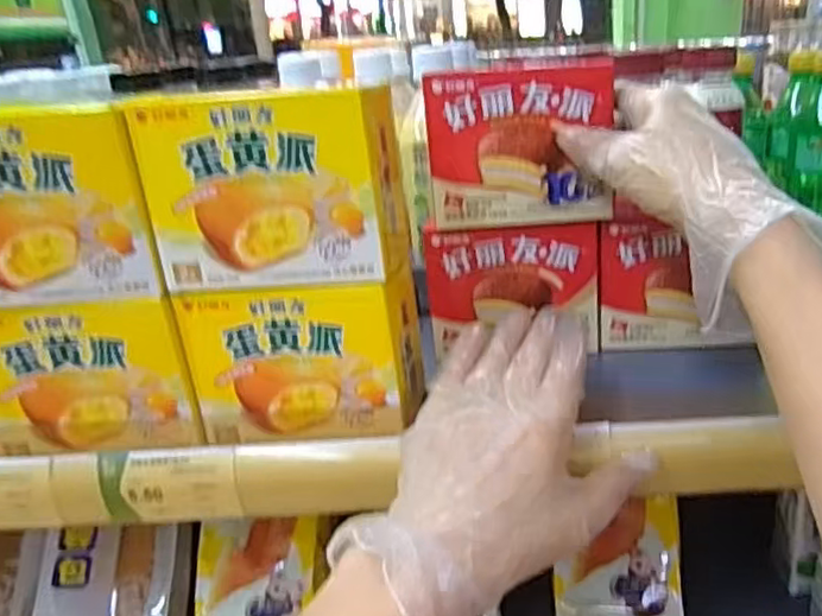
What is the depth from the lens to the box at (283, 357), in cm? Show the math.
Opposite edges: (189, 373), (422, 349)
Physical span parallel to the image plane ≈ 12.3 cm
Span in pixels = √((422 - 189)² + (373 - 349)²) = 234 px
Focal length ≈ 740 px
Depth = focal length · physical span / span in pixels = 740 · 12.3 / 234 = 38.9 cm
